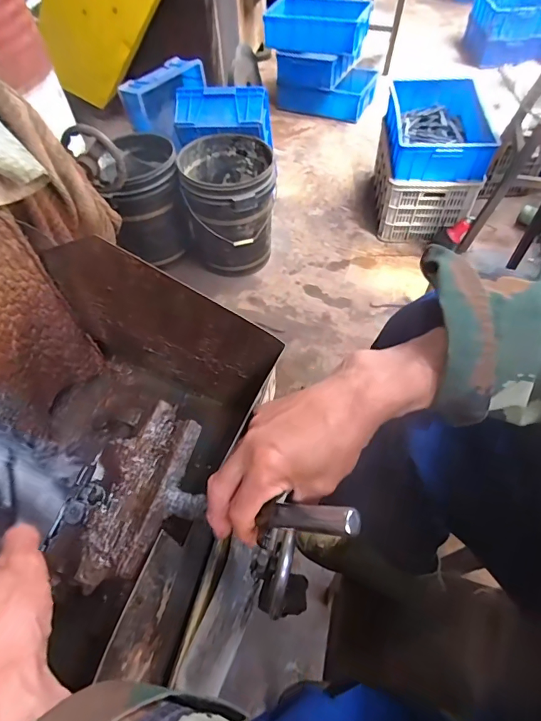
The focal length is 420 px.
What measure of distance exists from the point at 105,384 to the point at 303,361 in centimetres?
99.6

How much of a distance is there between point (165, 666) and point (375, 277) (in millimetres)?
1735

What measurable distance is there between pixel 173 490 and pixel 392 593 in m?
0.450

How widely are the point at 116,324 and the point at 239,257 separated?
4.479 feet

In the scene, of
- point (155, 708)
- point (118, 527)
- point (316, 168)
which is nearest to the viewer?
point (155, 708)

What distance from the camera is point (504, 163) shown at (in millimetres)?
2049

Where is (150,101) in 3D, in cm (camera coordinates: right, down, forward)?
(-54.8, -116.8, 193.9)

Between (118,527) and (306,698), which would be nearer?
(306,698)

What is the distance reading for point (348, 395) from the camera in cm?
29.6

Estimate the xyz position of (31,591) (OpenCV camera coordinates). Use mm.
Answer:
(-138, 134, 232)

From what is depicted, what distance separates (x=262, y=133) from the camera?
5.716 ft

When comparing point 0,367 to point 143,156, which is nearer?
point 0,367

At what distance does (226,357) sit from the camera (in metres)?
0.524

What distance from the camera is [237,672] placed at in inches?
38.26

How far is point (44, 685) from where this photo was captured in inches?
7.69

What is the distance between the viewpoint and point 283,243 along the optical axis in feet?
6.728

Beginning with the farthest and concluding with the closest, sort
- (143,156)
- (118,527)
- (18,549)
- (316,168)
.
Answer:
(316,168), (143,156), (118,527), (18,549)

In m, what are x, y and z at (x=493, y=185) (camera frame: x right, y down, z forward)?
(1.123, -0.876, 2.174)

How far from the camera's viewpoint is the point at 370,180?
7.743ft

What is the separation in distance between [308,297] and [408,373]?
5.016 ft

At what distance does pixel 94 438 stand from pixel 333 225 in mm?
1823

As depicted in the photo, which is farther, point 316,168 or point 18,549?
point 316,168

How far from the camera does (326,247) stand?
2.018 meters
